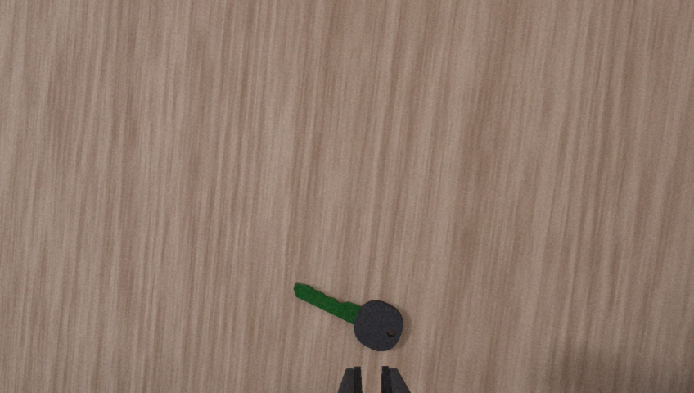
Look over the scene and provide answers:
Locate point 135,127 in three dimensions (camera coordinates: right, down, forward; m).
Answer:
(-0.111, -0.036, 0.218)

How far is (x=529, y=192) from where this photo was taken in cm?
18.0

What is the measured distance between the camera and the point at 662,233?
170mm

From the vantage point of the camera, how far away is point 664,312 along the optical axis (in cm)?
17.1

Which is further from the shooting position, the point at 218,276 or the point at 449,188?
the point at 218,276

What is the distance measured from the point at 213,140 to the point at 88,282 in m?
0.11

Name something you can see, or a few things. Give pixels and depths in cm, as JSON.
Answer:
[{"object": "key", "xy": [362, 317], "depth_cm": 19.3}]

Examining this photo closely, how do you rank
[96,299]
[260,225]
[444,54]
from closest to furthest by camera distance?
[444,54] → [260,225] → [96,299]

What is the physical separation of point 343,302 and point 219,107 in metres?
0.11

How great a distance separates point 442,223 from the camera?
188 millimetres

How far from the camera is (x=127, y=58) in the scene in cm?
21.8

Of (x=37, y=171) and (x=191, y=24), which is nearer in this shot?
(x=191, y=24)

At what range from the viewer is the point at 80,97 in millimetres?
224

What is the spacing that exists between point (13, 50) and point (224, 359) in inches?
8.11

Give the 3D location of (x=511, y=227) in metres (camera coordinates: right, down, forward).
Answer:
(0.072, 0.013, 0.182)

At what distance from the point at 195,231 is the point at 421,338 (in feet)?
0.41

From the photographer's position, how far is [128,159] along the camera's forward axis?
0.22m

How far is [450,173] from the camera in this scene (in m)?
0.19
